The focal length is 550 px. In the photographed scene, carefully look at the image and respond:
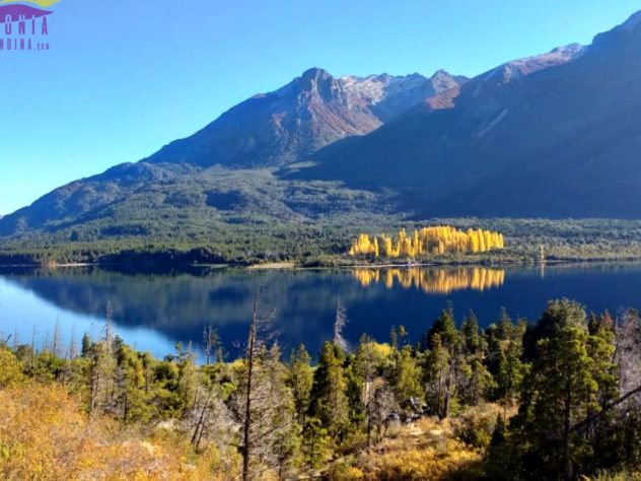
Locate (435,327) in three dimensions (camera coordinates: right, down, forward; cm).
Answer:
(1038, 785, 4878)

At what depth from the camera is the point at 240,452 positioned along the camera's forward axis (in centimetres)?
2804

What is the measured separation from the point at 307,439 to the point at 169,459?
12.4 m

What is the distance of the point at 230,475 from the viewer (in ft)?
70.2

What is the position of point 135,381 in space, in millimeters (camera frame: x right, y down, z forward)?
(-13517, 10325, 40543)

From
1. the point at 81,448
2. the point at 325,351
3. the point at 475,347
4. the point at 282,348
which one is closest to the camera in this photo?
the point at 81,448

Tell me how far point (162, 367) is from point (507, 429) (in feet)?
107

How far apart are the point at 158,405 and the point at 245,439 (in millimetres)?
19321

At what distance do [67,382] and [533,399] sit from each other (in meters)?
29.3

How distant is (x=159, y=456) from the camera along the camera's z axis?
18243 millimetres

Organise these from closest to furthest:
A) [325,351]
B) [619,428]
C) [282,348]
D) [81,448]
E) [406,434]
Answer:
[81,448] → [619,428] → [406,434] → [325,351] → [282,348]

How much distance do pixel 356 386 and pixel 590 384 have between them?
77.0ft

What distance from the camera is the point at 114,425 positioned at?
23.8m

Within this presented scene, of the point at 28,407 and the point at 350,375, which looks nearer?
the point at 28,407

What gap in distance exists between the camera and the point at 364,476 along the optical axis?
2315 centimetres

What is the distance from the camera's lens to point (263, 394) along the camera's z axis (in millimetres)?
19839

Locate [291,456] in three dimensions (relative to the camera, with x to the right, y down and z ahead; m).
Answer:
(-1.36, 10.32, 26.16)

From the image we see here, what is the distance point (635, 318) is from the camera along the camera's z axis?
43.4m

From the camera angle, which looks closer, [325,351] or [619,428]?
[619,428]

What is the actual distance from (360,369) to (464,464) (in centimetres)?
1651

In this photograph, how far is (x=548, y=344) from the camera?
17.4 metres

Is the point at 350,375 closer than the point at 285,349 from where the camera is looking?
Yes

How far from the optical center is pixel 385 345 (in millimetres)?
69838
